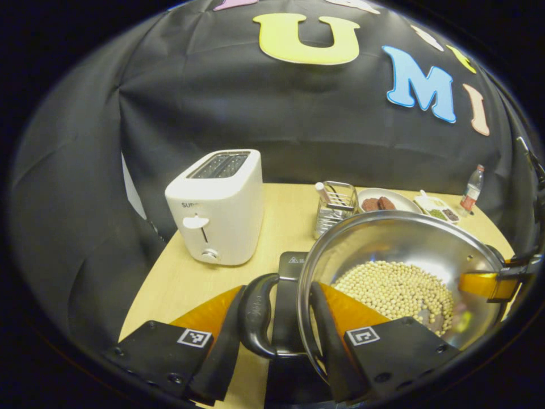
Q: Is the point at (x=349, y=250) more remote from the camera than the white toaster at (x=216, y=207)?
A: no
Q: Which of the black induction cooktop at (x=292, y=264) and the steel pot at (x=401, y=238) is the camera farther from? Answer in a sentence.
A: Of the black induction cooktop at (x=292, y=264) and the steel pot at (x=401, y=238), the one with the larger depth is the black induction cooktop.
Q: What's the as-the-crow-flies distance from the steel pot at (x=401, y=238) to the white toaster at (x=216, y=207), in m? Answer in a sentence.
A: Taking depth into account, the steel pot at (x=401, y=238) and the white toaster at (x=216, y=207) are 0.263 meters apart.
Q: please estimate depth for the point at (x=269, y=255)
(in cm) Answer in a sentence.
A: In camera coordinates, the point at (x=269, y=255) has a depth of 36.1 centimeters.
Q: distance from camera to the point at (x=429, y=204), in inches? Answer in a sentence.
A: The range from the camera to the point at (x=429, y=204) is 18.7 inches.
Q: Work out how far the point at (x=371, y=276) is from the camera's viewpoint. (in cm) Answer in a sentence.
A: Seen from the camera, the point at (x=371, y=276) lies at a depth of 18.7 centimeters.
